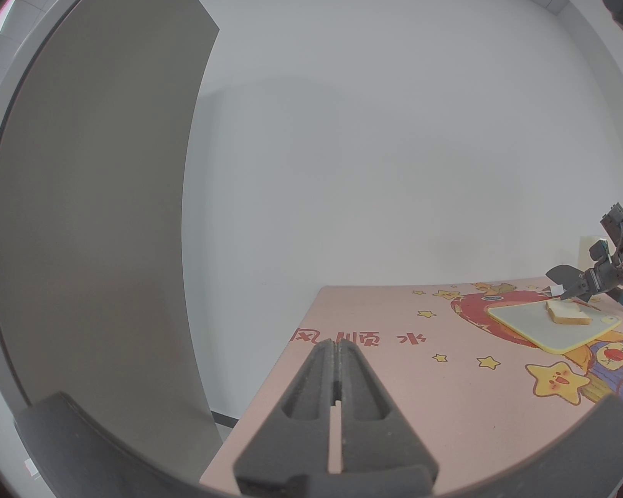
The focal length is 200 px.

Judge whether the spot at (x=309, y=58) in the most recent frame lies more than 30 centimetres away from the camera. yes
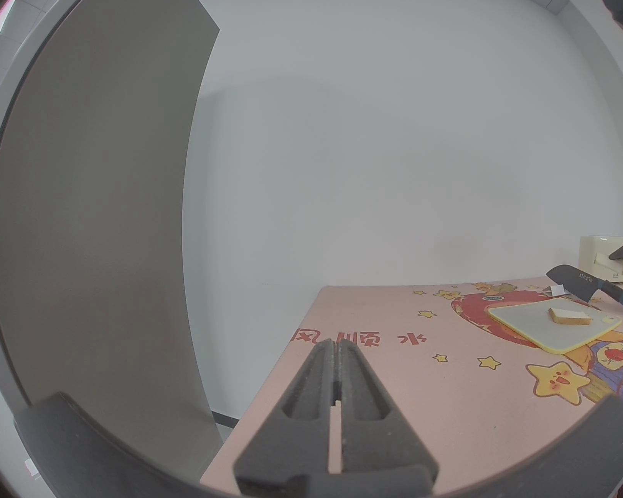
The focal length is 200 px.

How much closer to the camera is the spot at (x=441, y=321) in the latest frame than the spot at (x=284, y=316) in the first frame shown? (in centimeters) 36.2
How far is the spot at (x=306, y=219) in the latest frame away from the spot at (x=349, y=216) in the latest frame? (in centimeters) 13.6
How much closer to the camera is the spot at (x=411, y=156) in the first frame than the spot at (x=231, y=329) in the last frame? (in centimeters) 15.6
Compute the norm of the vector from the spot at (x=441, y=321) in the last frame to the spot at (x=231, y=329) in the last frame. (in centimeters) 70.2
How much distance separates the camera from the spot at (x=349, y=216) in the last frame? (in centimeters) 61.4
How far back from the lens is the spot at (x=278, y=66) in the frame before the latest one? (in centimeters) 61.7
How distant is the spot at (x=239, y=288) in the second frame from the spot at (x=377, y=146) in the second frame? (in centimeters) 67.5
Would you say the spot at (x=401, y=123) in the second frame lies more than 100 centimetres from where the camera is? no
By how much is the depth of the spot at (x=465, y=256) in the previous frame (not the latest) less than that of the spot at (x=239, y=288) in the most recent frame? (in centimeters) 15.0
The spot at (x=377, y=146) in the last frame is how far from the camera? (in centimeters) 58.3
